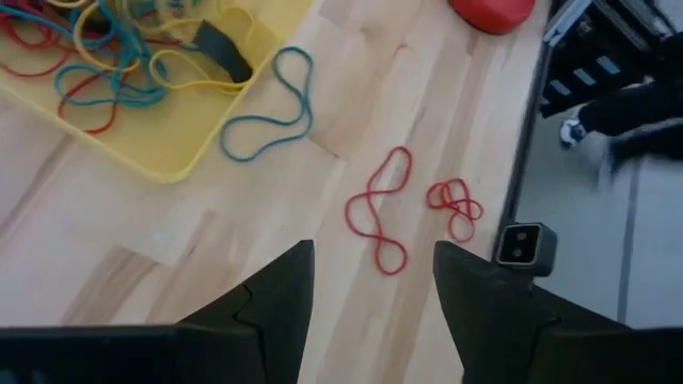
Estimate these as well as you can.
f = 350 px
[INFO] finger-to-yellow tray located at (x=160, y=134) gap (millimetres): 216
